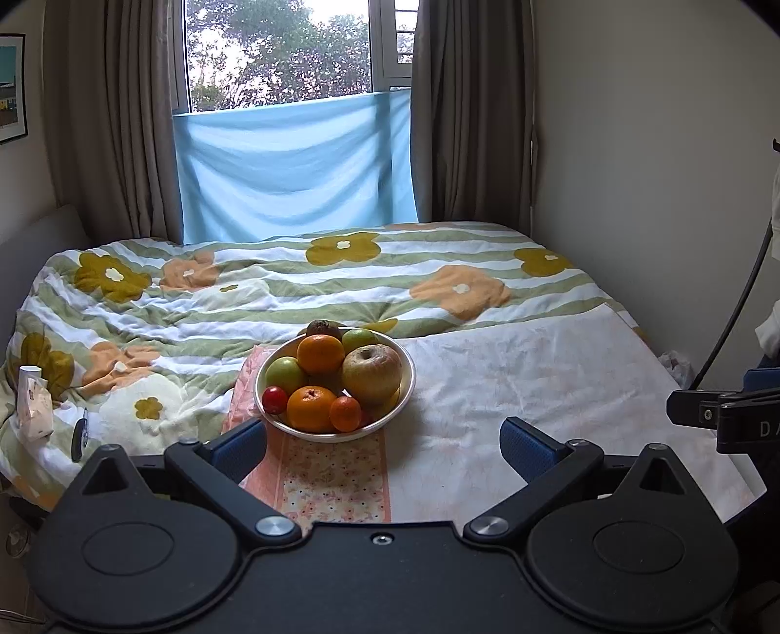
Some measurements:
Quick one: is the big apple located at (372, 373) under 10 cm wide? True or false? True
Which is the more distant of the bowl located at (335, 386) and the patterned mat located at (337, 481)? It would be the bowl.
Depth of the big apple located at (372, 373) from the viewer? It's about 40.9 cm away.
